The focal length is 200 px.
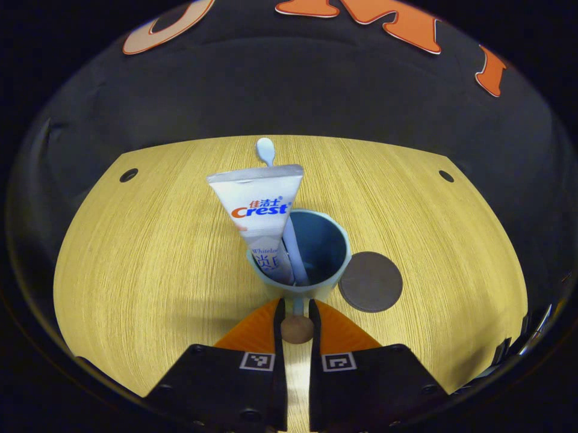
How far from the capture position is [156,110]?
0.32 meters

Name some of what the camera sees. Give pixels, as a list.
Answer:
- cup (306, 253)

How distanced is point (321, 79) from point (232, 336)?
48.0 cm

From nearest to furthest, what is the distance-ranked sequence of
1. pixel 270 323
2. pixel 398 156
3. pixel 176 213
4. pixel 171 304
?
pixel 270 323 < pixel 171 304 < pixel 176 213 < pixel 398 156

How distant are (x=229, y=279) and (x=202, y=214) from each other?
0.456 feet

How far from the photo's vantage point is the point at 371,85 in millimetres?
314

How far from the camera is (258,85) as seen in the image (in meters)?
0.32

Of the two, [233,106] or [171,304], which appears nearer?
[171,304]

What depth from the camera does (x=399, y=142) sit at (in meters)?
0.47

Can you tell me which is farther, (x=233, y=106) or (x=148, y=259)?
(x=233, y=106)

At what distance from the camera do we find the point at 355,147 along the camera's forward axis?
1.485ft

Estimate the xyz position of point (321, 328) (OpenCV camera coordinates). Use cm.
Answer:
(1.8, 7.0, 8.9)

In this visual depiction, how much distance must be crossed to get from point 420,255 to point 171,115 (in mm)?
639

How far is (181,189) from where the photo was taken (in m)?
0.34

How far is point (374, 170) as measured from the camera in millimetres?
403

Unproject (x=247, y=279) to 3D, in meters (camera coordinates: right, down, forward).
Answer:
(-0.055, 0.094, 0.235)

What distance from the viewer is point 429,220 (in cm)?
32.3

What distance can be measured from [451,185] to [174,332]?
73.1 cm
